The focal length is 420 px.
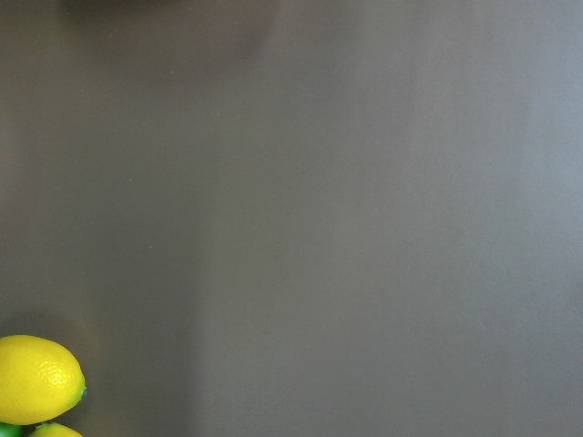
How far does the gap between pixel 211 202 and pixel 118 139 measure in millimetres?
100

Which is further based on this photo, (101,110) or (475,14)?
(475,14)

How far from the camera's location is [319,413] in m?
0.381

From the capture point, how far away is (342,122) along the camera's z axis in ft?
1.284

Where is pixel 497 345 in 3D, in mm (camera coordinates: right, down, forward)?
(191, 120, 393)

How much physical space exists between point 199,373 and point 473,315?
0.840 feet

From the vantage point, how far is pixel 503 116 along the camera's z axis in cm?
40.1

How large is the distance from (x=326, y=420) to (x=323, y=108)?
0.285 metres

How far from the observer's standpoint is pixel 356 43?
39.5 cm

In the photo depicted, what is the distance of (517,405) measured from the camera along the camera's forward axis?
391 mm

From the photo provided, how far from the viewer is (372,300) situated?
0.387 metres

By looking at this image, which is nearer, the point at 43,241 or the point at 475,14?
the point at 43,241

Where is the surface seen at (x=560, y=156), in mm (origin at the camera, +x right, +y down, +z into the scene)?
(257, -59, 403)

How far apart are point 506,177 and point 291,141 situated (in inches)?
8.15

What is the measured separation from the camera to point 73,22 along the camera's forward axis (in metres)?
0.380

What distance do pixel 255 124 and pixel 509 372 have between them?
0.331 meters

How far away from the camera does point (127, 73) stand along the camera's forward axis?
0.381m

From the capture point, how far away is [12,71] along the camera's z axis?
0.375 m

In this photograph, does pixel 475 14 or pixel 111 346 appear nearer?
pixel 111 346

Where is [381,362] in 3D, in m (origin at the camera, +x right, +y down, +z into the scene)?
(0.081, 0.134, 0.386)

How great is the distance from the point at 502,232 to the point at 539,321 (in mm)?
91
